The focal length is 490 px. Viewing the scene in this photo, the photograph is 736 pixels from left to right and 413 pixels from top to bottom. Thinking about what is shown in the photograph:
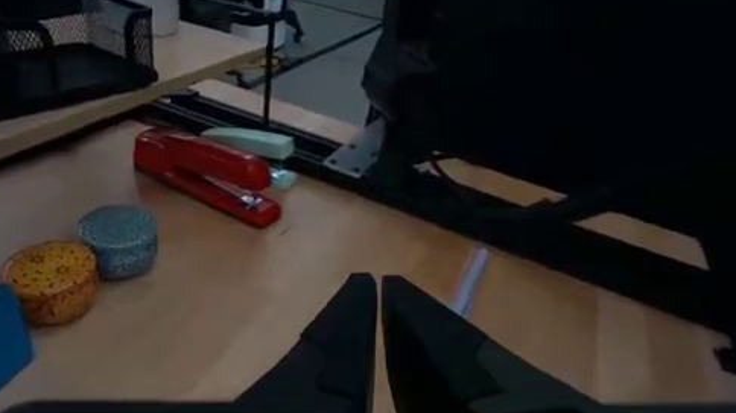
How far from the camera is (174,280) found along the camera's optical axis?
413 mm

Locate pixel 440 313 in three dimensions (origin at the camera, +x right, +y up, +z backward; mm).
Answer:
(12, -18, -85)

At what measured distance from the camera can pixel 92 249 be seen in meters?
0.375

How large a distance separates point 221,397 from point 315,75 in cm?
309.1

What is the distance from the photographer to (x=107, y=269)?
1.253ft

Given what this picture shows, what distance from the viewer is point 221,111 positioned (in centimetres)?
68.2

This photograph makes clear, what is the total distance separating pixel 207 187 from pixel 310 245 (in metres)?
0.129

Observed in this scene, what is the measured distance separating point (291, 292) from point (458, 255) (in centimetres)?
18.7

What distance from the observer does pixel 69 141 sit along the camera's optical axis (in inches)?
22.79

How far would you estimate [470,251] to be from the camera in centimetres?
53.3

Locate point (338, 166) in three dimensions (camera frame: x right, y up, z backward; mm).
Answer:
(-37, 49, -598)

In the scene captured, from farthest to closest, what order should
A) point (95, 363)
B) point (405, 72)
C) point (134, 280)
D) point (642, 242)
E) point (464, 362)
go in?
point (642, 242) > point (405, 72) > point (134, 280) > point (95, 363) > point (464, 362)

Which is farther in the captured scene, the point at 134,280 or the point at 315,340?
the point at 134,280

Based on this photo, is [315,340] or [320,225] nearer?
[315,340]

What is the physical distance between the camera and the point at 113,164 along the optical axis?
55.3cm

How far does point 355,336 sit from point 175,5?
52.5 centimetres

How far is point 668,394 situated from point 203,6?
273.4 cm

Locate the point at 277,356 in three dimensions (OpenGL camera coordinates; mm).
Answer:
(-69, -113, -366)

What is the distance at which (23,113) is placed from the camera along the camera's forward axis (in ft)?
1.035

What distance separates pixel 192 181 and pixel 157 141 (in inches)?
2.50

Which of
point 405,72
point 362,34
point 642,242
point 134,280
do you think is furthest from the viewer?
point 362,34

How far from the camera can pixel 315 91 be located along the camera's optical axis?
9.701ft
